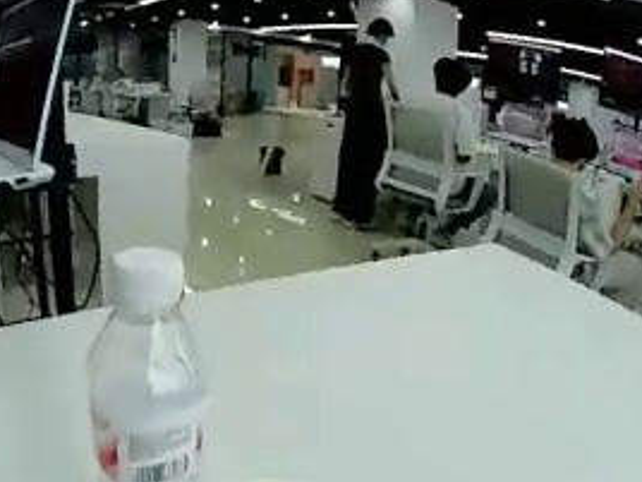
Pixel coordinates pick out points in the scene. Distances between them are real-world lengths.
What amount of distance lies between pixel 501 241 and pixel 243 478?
2231 mm

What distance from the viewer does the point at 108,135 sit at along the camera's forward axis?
1.971m

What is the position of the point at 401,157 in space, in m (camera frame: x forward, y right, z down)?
(3.088, 0.508, -0.517)

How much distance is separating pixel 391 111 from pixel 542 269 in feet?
7.545

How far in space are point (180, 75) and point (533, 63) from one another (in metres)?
3.869

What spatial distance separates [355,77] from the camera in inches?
145.75

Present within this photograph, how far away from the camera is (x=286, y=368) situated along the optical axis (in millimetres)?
472

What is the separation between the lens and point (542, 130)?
3.345 m

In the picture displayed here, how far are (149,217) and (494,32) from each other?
209.32 inches

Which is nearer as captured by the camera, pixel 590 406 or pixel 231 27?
pixel 590 406

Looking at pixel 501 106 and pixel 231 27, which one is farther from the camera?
pixel 231 27

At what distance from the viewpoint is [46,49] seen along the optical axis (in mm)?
516

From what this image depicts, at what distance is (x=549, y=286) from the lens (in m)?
0.859

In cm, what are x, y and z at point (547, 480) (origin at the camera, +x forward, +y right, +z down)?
(36.7, 20.6, 18.5)

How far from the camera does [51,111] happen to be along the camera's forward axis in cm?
50.6

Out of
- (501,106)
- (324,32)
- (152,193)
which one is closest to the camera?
(152,193)

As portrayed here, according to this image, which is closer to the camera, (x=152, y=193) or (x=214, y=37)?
(x=152, y=193)

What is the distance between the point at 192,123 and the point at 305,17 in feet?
6.497

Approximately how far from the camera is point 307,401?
0.427 meters

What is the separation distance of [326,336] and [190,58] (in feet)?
18.338

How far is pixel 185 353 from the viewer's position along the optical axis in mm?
225

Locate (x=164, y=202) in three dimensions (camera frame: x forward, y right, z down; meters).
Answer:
(1.975, -0.624, -0.163)

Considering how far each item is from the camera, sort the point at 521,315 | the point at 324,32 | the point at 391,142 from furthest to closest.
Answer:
the point at 324,32
the point at 391,142
the point at 521,315
